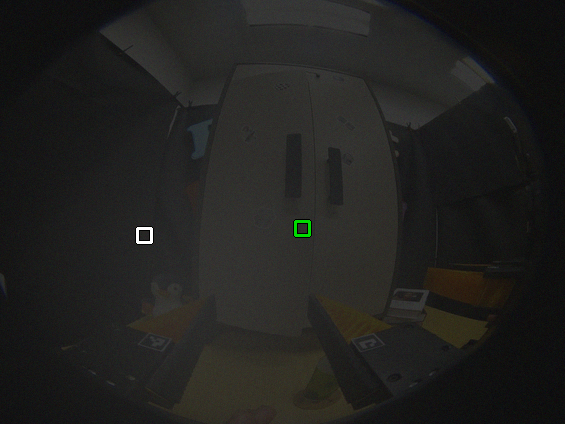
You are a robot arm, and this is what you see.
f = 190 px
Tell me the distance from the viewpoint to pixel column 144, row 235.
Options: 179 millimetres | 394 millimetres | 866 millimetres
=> 866 millimetres
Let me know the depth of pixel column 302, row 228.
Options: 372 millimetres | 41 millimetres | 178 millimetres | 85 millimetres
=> 372 millimetres
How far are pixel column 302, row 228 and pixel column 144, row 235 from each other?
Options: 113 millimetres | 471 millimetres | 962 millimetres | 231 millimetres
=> 962 millimetres
